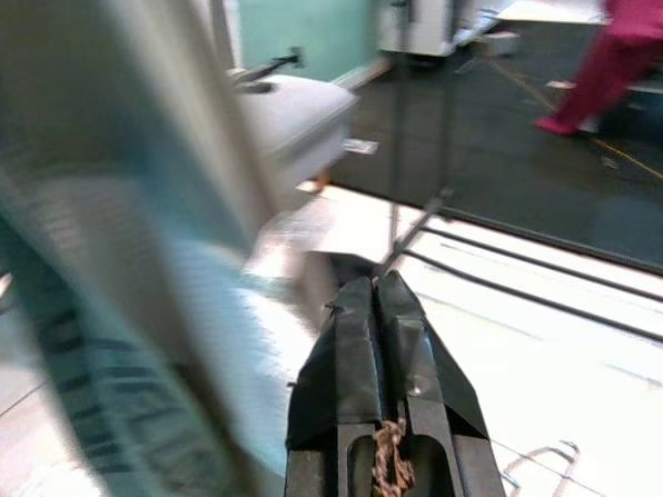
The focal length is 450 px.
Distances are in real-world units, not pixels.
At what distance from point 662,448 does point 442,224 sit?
0.706 meters

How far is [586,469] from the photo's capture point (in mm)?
761

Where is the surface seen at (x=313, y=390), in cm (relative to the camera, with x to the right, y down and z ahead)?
(-0.3, 2.2, 7.1)

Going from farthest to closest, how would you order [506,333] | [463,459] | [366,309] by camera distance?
[506,333] → [366,309] → [463,459]

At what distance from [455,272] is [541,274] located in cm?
23.4

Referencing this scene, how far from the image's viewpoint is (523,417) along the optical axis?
83.5cm

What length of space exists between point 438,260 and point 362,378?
1.134m

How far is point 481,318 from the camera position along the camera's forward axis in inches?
39.92

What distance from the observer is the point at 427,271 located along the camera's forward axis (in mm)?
1143

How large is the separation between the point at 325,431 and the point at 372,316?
24mm

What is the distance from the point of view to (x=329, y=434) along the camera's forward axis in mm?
64

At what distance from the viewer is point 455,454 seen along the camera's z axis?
0.062 metres

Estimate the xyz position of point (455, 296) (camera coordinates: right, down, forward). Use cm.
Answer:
(29.4, 11.4, 107.1)

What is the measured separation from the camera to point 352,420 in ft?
0.213

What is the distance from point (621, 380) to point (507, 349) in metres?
0.212

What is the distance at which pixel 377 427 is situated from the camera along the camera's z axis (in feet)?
0.212

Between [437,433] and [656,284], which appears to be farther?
[656,284]

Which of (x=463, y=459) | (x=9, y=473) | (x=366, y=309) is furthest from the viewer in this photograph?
(x=9, y=473)

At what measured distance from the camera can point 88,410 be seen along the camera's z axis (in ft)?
0.502

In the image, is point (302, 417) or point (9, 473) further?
point (9, 473)

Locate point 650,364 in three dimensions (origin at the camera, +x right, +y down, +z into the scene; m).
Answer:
(0.638, 0.232, 0.905)

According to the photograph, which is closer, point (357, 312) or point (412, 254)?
point (357, 312)
